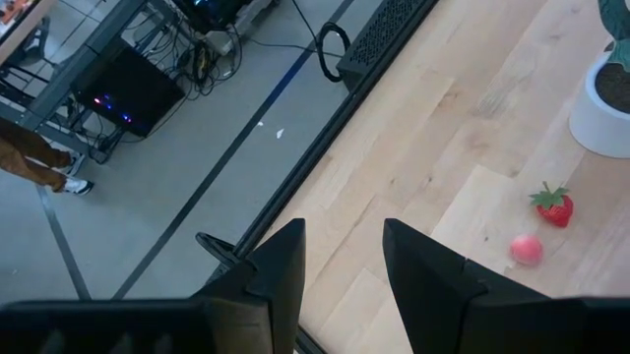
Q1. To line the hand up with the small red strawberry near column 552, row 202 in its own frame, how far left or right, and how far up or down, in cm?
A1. It's 24.2 centimetres right and 8.3 centimetres down.

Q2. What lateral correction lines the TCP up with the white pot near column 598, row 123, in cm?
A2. Should be 28.4 centimetres right.

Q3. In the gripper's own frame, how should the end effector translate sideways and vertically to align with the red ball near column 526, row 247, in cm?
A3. The gripper should go 21.0 centimetres right and 12.5 centimetres down.

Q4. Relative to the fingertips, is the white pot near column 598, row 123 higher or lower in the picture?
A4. In the picture, the white pot near column 598, row 123 appears higher than the fingertips.

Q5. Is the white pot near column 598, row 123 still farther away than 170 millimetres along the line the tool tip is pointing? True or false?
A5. true

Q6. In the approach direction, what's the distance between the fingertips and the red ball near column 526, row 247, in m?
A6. 0.194 metres along the approach axis.

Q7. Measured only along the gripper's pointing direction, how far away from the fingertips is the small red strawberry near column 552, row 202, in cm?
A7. The small red strawberry near column 552, row 202: 21.5 centimetres.

